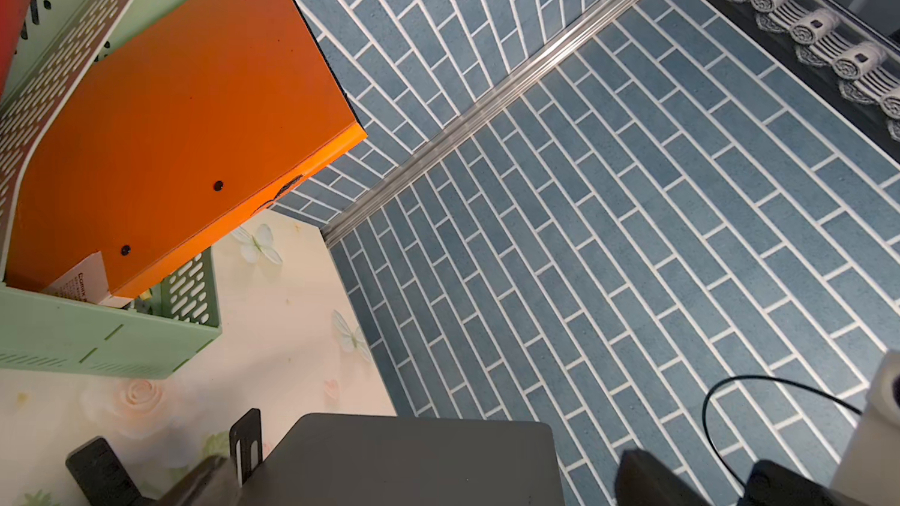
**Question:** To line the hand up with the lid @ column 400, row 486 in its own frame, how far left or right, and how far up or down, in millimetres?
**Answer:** Left 18 mm, down 171 mm.

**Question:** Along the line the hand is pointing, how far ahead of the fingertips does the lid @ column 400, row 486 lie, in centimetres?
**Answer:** About 9.9 cm.

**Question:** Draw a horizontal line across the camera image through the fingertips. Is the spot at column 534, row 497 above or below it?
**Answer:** Below.

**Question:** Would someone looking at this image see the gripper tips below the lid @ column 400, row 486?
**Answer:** No.

